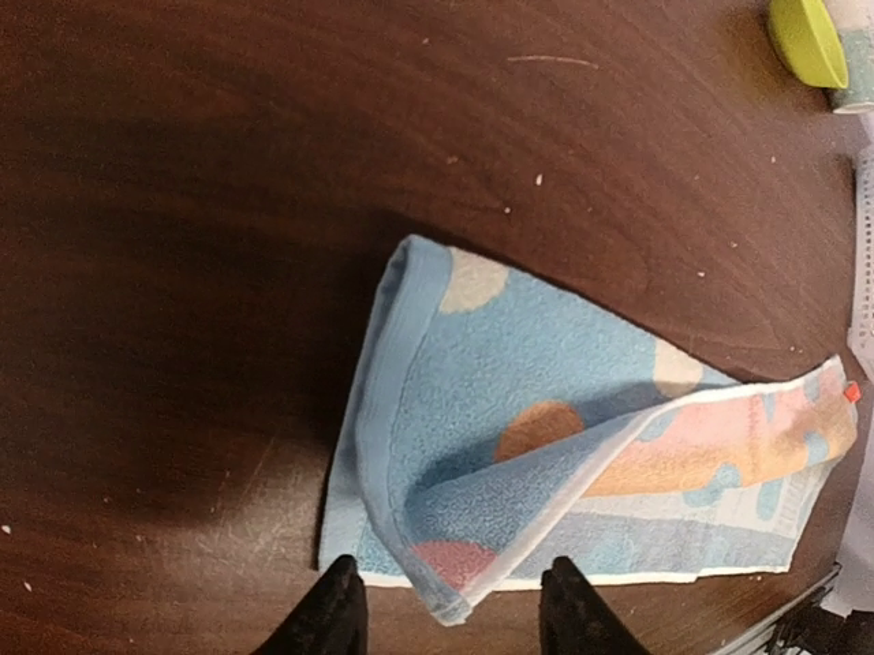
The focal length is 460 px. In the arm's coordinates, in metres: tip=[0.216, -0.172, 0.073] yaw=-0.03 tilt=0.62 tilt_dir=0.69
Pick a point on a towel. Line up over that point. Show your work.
Towel: pixel (523, 429)
Spot straight below the gripper: (387, 513)
Gap right in the picture ≈ 0.059 m
Gap up in the picture ≈ 0.018 m
Picture right, in the arm's axes = (cos(yaw), sin(yaw)) = (cos(-0.03), sin(-0.03)) = (1.000, -0.030)
Picture up, in the arm's axes = (-sin(yaw), cos(yaw)) = (0.030, 1.000)
Move = gap right × picture right + gap up × picture up = 0.059 × (1.000, -0.030) + 0.018 × (0.030, 1.000) = (0.060, 0.016) m
New position = tip + move = (0.216, -0.172) + (0.060, 0.016) = (0.276, -0.156) m
Length of the move = √(0.060² + 0.016²) = 0.062 m
Lined up before the move (within 0.02 m)? 0.062 ≥ 0.02, so no
